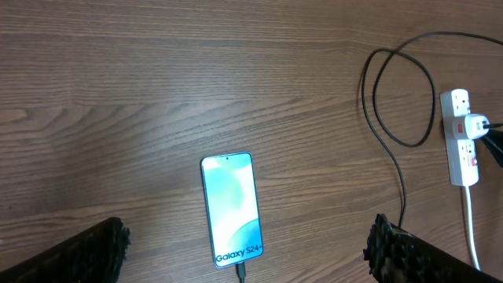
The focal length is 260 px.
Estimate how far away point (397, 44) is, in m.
0.512
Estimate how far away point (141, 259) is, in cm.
33.2
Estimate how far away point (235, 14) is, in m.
0.391
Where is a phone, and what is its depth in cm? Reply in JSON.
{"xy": [228, 169], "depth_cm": 36.9}
